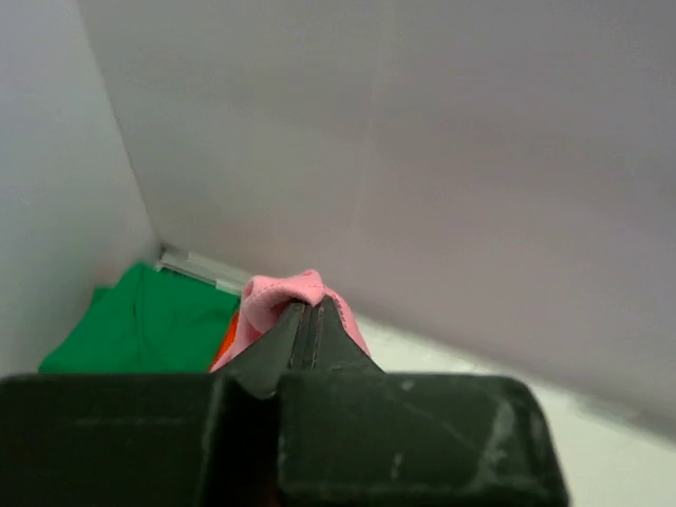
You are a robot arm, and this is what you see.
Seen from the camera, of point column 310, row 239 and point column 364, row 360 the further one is point column 310, row 239.
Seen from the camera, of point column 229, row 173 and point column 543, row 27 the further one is point column 229, row 173.
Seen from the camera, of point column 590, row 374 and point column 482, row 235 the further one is point column 590, row 374.
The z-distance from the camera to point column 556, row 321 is 22.2 inches.
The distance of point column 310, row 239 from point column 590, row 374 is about 18.2 inches.
